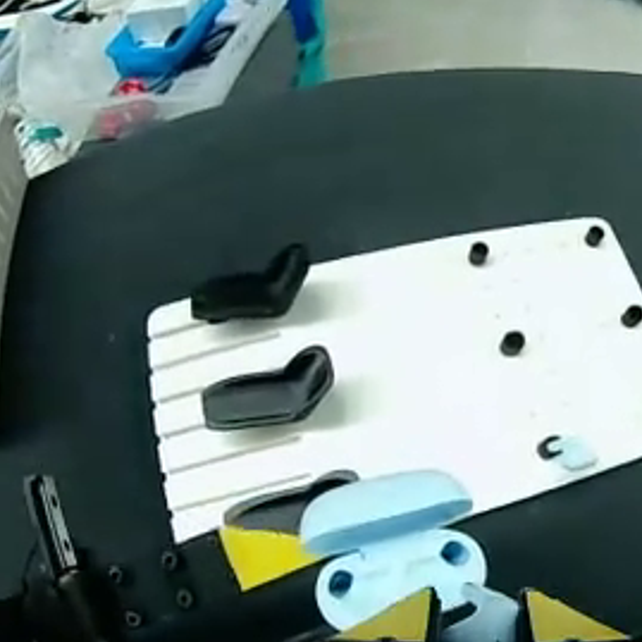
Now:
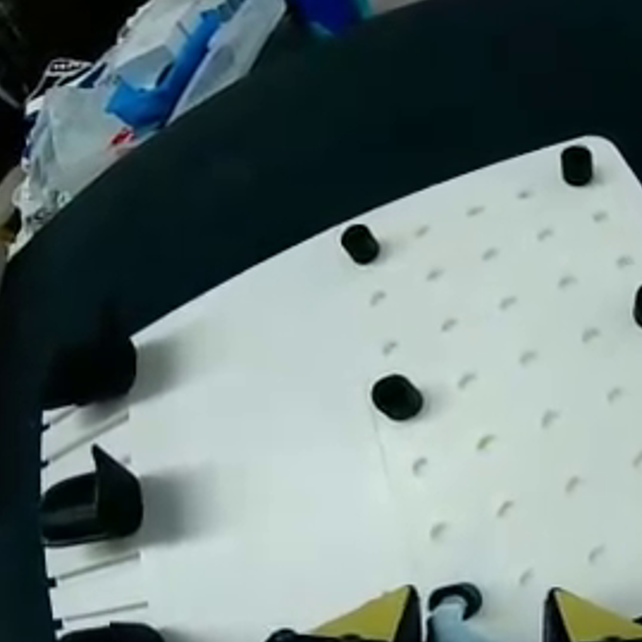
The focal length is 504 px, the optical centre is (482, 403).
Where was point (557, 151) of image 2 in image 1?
[585, 225]
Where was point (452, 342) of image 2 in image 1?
[531, 320]
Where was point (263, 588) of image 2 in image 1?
[432, 448]
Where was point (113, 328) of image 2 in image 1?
[299, 263]
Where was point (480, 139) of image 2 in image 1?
[531, 202]
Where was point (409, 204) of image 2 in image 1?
[495, 235]
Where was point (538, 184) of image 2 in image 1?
[570, 241]
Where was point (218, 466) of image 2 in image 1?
[381, 375]
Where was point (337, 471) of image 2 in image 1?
[473, 381]
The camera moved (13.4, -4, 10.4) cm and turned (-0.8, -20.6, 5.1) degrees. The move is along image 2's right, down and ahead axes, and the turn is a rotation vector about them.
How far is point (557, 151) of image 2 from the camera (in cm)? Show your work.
Same point in image 1: (585, 225)
Lens distortion: too large to triangulate
Estimated depth ~ 17.0 cm
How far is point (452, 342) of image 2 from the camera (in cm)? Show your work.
Same point in image 1: (531, 320)
Lens distortion: small
Corrected for the turn = (531, 320) rotated by (0.8, 20.6, -5.1) degrees = (720, 290)
Shift in x = 720 - 452 = 268 px
Pixels from centre = 720 - 482 = 238 px
Depth = (focal length * move right - pixels from centre * move ahead) / shift = (504 * 13.4 - 238 * 10.4) / 268 = (6753.6 - 2475.2) / 268 = 4278.4 / 268 = 16.0 cm
